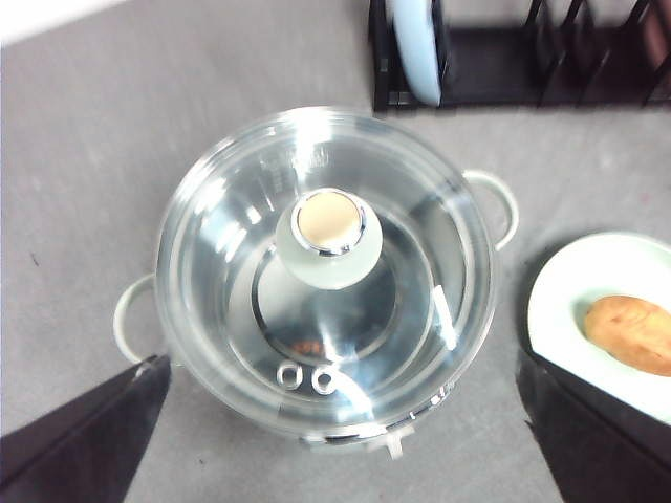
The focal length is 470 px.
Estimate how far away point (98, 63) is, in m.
0.574
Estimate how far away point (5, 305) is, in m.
0.467
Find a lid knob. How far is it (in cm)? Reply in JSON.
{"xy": [327, 236], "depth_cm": 28.9}
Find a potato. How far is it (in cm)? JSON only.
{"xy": [631, 333], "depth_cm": 42.1}
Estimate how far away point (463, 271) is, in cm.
36.5
